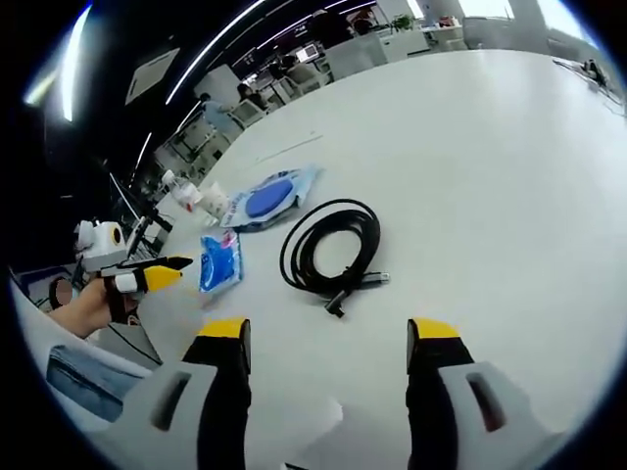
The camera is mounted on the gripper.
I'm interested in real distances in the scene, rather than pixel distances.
the point at (226,178) → the point at (350,351) length: 65.8 cm
viewer distance to the point at (158,189): 412.6 cm
the point at (350,351) distance to camera: 15.3 cm
depth to the point at (261,100): 257.8 cm
camera range to the point at (457,163): 20.7 cm
depth reading for the point at (408,219): 20.2 cm
distant one of the point at (226,178), the point at (359,315): The point at (226,178)
the point at (158,189) → the point at (359,315) length: 603.8 cm
